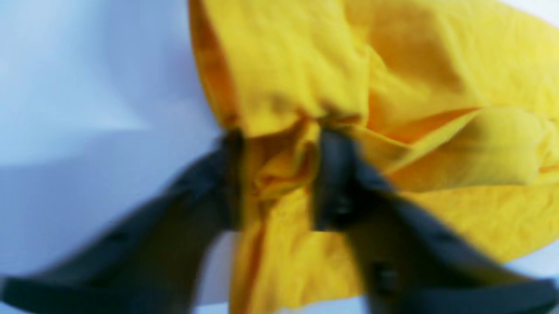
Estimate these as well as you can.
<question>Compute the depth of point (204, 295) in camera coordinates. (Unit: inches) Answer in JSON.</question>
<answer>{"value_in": 4}</answer>
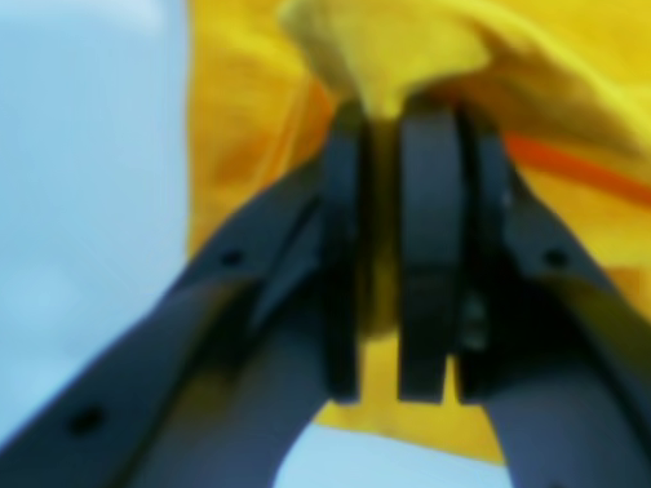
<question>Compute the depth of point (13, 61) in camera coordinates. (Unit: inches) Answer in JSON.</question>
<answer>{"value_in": 7}</answer>
